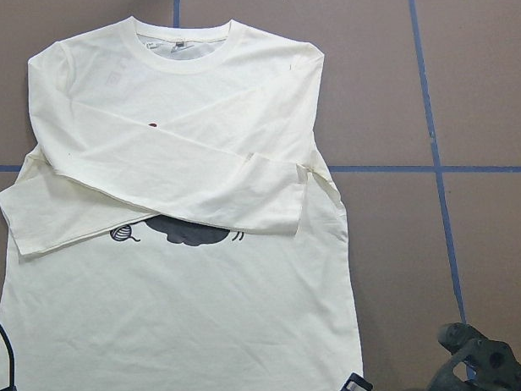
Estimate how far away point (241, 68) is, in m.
0.965
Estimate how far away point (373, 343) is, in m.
0.809
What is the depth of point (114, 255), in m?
0.850
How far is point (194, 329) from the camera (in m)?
0.813
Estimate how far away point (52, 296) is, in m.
0.823
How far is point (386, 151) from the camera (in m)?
0.914
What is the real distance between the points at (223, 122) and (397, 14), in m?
0.374
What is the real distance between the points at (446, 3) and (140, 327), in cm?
76.1
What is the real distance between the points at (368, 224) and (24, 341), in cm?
51.4
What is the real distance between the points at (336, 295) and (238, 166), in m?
0.238
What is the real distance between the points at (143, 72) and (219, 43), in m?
0.137
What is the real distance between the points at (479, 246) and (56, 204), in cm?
61.9
